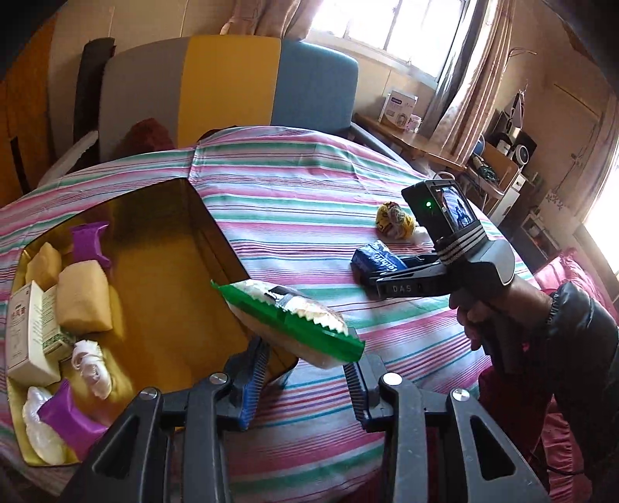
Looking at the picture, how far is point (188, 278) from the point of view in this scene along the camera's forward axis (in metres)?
0.233

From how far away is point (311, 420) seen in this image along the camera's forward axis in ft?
0.552

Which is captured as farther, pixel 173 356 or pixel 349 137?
pixel 349 137

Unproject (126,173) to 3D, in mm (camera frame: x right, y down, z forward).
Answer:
(-346, -188, 335)

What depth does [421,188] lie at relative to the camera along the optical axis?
180 mm

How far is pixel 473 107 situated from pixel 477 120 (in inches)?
4.03

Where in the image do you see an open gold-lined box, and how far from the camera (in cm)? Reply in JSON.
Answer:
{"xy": [163, 279], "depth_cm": 22.4}

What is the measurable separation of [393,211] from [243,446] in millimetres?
371

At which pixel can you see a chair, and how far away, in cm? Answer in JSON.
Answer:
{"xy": [232, 81], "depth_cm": 65.7}

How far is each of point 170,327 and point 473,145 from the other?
195.4 centimetres

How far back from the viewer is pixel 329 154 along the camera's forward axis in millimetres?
481

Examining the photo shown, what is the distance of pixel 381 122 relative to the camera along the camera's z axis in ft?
3.543

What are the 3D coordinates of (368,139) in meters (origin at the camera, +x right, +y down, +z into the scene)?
(0.264, -0.541, 0.856)

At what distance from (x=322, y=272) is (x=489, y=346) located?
0.212 meters

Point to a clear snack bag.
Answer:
(294, 322)

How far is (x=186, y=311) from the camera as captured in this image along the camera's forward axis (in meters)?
0.209

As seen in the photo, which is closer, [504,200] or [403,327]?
[403,327]

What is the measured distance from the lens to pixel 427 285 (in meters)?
0.191

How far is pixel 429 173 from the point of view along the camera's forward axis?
103.3 centimetres

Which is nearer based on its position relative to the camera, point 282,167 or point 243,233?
point 243,233

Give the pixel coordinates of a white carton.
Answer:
[27, 333]
